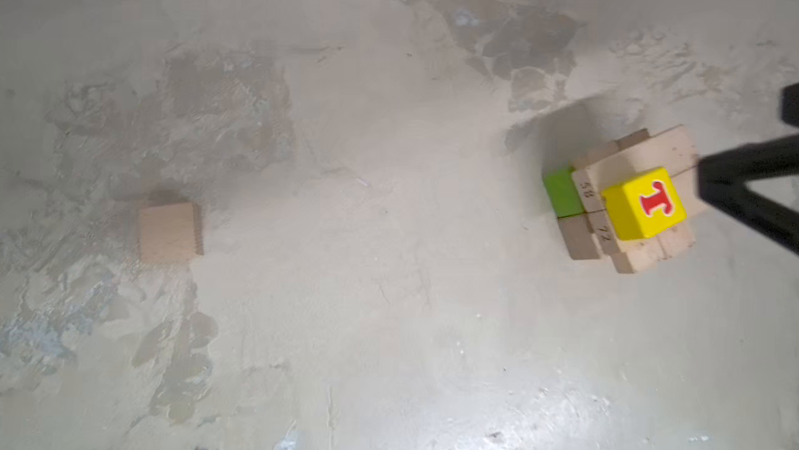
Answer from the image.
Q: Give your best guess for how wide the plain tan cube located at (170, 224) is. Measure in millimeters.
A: 32 millimeters
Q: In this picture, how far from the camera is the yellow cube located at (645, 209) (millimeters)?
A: 220 millimeters
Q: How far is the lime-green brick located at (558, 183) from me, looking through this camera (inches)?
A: 11.2 inches
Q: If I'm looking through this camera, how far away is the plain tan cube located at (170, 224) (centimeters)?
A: 23.5 centimeters
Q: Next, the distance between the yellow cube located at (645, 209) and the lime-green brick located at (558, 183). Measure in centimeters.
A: 6.8 centimeters
